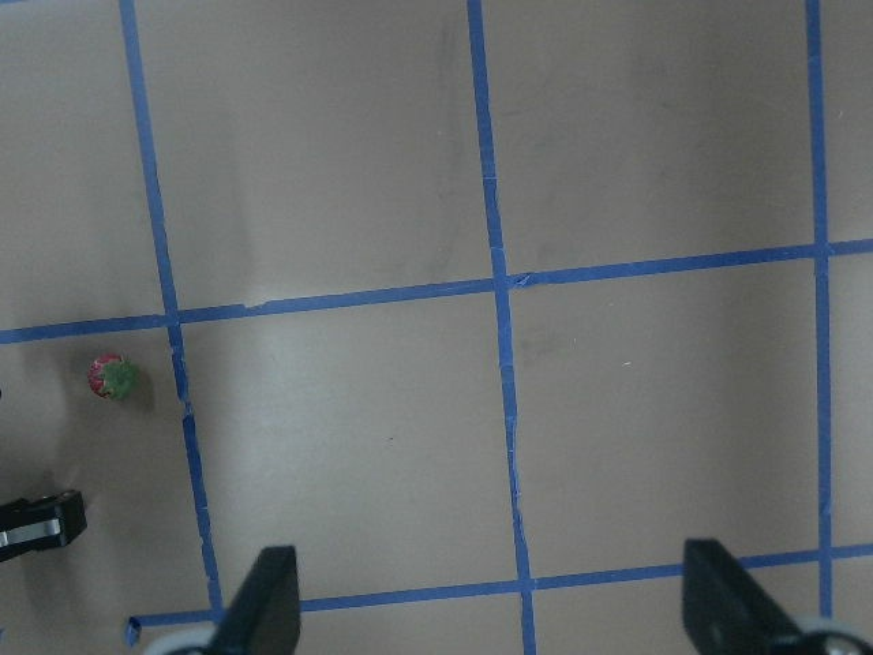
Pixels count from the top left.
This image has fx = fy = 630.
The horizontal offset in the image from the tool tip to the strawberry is 9.7 in to the left.
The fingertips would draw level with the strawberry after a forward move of 11.3 in.
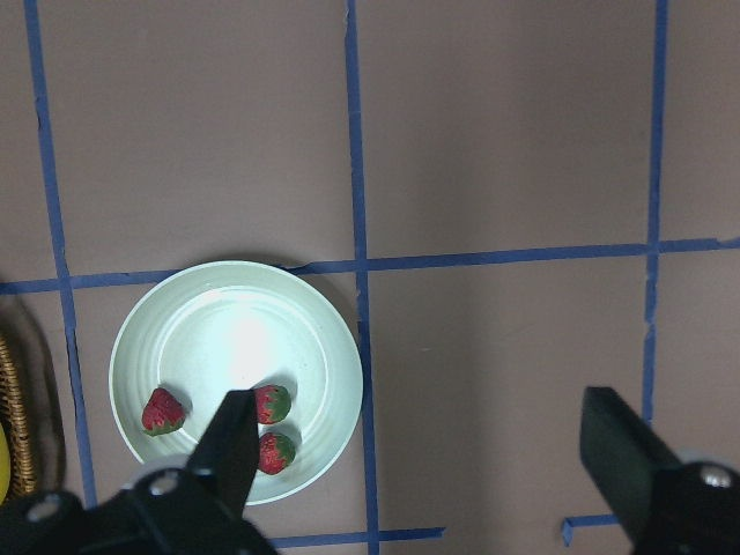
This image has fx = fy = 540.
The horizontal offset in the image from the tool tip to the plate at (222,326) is 5.7 in to the left.
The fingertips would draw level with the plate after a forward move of 10.5 in.
